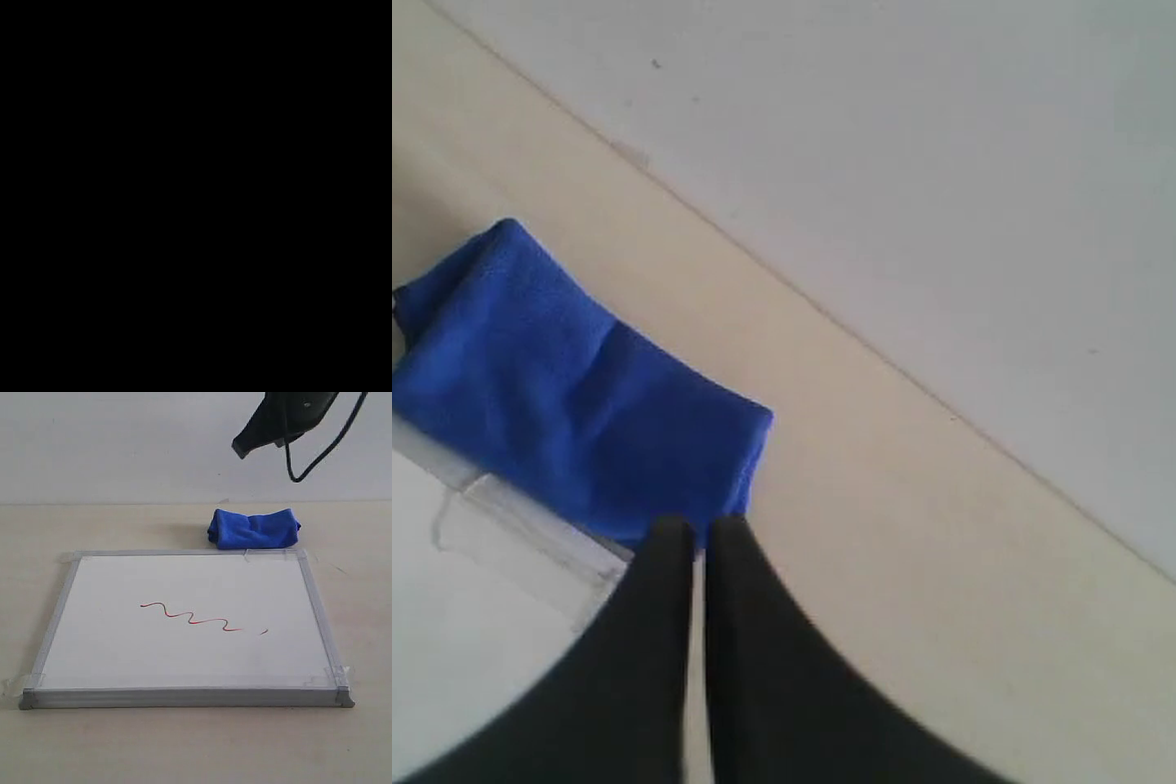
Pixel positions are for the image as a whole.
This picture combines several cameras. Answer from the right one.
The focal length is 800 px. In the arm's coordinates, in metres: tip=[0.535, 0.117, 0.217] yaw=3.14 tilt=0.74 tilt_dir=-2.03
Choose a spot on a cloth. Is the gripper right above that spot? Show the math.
Cloth: pixel (578, 401)
Spot straight below the gripper: (487, 589)
Error right in the picture ~ 0.024 m
Error up in the picture ~ 0.072 m
Picture right, in the arm's axes = (cos(yaw), sin(yaw)) = (cos(3.14), sin(3.14)) = (-1.000, 0.002)
Picture up, in the arm's axes = (-sin(yaw), cos(yaw)) = (-0.002, -1.000)
Move = error right * picture right + error up * picture up = 0.024 * (-1.000, 0.002) + 0.072 * (-0.002, -1.000) = (-0.024, -0.072) m
Target = tip + move = (0.535, 0.117) + (-0.024, -0.072) = (0.511, 0.045) m
Length of the move = sqrt((-0.024)**2 + (-0.072)**2) = 0.076 m
Lined up (within 0.02 m)? 0.076 >= 0.02, so no
